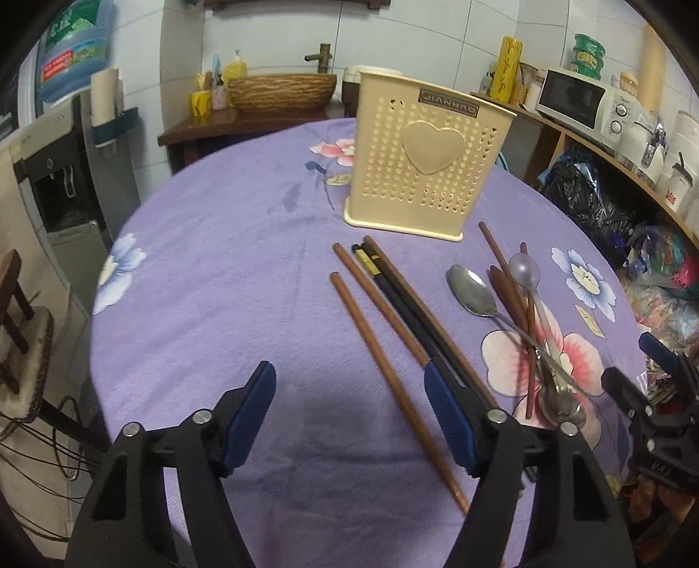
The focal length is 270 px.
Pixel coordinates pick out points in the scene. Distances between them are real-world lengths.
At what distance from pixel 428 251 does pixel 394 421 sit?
0.563 feet

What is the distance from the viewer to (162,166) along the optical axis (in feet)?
2.299

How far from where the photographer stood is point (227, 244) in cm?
22.7

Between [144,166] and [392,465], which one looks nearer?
[392,465]

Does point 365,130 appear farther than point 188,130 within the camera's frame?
No

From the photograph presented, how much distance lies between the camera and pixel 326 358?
0.167 m

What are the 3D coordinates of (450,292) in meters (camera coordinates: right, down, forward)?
(0.087, -0.001, 0.223)

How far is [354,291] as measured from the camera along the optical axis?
0.209m

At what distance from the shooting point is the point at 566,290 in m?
0.253

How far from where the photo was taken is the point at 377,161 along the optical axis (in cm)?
21.7

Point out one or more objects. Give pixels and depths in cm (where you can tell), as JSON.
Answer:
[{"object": "woven basket", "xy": [282, 91], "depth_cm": 60.8}, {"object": "purple floral tablecloth", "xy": [210, 245], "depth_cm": 22.5}, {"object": "white microwave", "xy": [577, 103]}]

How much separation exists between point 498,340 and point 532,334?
3.5 centimetres

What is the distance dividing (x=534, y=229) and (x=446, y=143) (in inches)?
10.01

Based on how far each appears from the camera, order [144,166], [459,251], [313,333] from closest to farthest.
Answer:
[313,333]
[459,251]
[144,166]

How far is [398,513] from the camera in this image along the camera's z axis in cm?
10.5

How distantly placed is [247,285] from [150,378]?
0.339 ft

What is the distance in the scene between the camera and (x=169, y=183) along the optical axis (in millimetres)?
311

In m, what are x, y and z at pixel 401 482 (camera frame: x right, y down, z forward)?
(0.028, 0.103, 0.118)
